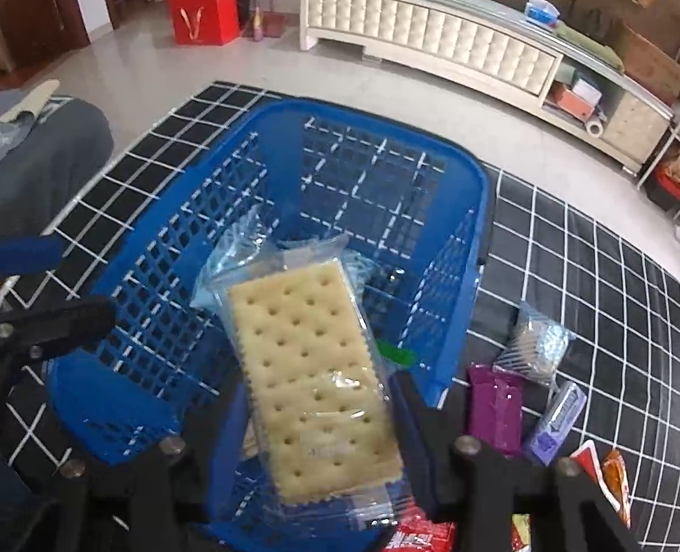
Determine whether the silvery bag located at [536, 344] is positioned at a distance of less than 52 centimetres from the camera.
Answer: Yes.
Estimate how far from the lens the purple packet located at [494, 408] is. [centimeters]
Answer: 24.9 centimetres.
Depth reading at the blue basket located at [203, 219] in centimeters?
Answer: 22.3 centimetres.
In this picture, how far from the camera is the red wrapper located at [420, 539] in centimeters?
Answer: 19.7 centimetres.
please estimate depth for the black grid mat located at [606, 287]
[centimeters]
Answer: 33.1 centimetres.
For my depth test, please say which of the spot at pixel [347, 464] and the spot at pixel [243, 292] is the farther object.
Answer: The spot at pixel [243, 292].
